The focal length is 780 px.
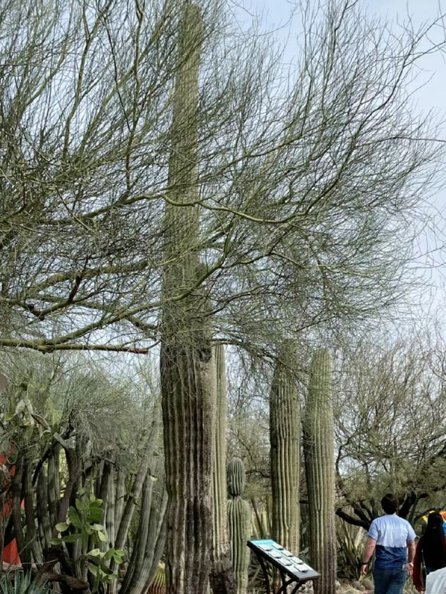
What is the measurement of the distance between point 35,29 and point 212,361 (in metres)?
3.95

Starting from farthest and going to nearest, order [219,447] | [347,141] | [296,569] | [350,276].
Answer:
[219,447]
[296,569]
[350,276]
[347,141]

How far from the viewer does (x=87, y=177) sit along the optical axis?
418 cm

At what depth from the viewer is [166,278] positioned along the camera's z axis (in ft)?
17.4

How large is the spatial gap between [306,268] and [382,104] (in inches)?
51.6

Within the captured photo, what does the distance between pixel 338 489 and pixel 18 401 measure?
11.1 meters

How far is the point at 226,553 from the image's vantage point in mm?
9102

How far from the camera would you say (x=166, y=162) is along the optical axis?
4848 millimetres

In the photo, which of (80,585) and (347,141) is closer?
(347,141)

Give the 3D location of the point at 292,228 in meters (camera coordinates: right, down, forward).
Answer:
(0.47, -0.46, 5.28)

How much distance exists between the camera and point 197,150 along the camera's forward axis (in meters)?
4.99

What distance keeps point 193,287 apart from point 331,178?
119 cm

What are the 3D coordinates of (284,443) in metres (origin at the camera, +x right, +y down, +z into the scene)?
(0.82, 1.96, 10.44)

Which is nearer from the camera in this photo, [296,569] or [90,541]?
[296,569]

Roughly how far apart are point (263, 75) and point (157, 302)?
1.68 meters

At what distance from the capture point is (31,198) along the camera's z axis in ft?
14.0

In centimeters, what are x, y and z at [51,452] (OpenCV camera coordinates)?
(-234, 213, 1074)

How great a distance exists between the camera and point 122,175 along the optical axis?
464cm

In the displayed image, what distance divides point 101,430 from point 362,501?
829 centimetres

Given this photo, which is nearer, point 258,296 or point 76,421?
point 258,296

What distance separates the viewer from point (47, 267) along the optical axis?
4.91 meters

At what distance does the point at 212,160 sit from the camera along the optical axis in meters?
5.16

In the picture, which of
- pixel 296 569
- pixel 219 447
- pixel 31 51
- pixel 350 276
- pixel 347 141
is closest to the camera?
pixel 31 51
